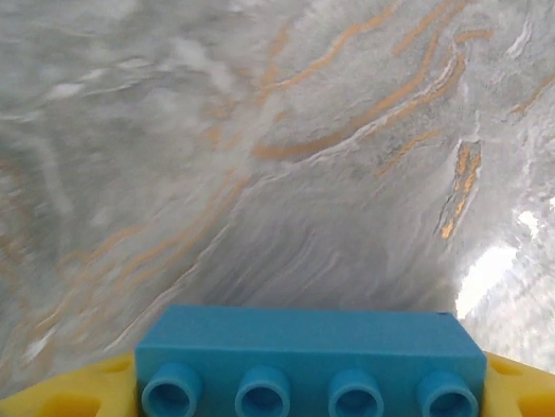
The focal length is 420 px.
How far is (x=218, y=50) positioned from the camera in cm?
9.9

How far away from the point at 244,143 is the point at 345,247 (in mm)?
35

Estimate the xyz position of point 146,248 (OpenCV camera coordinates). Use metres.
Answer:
(-0.033, 0.010, 0.106)

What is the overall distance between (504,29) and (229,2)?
64mm

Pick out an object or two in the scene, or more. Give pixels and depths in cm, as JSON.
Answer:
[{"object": "light blue lego", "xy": [311, 375], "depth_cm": 7.1}]

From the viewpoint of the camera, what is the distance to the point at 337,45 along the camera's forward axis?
96 millimetres

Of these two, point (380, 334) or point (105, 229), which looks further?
point (105, 229)

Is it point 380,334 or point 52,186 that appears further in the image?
point 52,186

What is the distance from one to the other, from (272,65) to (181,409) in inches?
2.94

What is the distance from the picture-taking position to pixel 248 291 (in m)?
0.105

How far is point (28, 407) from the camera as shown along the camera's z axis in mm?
67

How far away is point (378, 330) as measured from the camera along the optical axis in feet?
0.257

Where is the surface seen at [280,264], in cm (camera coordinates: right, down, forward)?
(0.1, 1.4, 10.3)

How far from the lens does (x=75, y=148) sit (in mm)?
104

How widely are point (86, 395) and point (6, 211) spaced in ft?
0.195

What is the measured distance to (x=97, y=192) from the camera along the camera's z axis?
10.5 centimetres

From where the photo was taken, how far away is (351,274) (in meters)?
0.102
